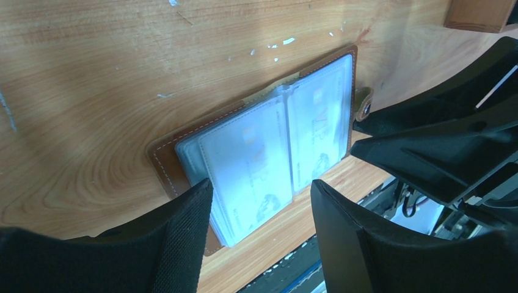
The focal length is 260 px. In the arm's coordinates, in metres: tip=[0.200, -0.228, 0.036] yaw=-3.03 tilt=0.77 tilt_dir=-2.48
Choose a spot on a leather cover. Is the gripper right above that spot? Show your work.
Leather cover: pixel (162, 157)
Spot straight below the gripper: (242, 167)
Gap right in the image ≈ -0.043 m
Gap up in the image ≈ 0.018 m
Image right, in the arm's axes = (cos(yaw), sin(yaw)) = (cos(-3.03), sin(-3.03)) = (-0.994, -0.111)
Image up, in the arm's axes = (-sin(yaw), cos(yaw)) = (0.111, -0.994)
Move = gap right · image right + gap up · image up = -0.043 · (-0.994, -0.111) + 0.018 · (0.111, -0.994) = (0.045, -0.013) m
New position = tip + move = (0.200, -0.228) + (0.045, -0.013) = (0.245, -0.241) m
Distance to move = √(0.045² + (-0.013)²) = 0.047 m
Lined up (within 0.02 m)? 0.047 ≥ 0.02, so no
